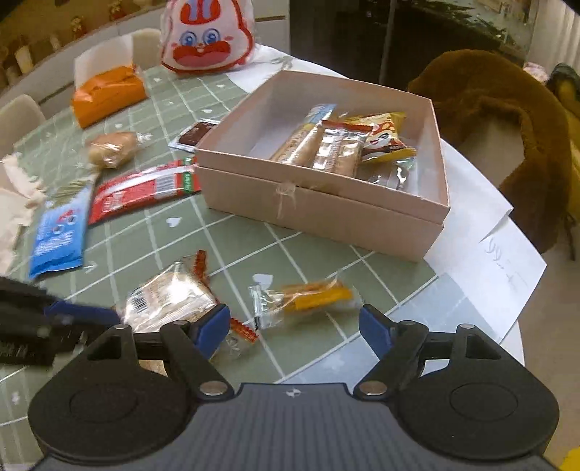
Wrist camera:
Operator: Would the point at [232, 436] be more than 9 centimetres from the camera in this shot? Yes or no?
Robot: No.
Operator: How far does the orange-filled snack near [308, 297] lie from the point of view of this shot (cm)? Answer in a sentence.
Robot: The camera is 18.2 centimetres from the orange-filled snack near [308, 297].
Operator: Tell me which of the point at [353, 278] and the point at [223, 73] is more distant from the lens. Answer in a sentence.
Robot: That's the point at [223, 73].
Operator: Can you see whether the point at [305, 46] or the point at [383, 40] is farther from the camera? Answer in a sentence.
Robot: That would be the point at [305, 46].
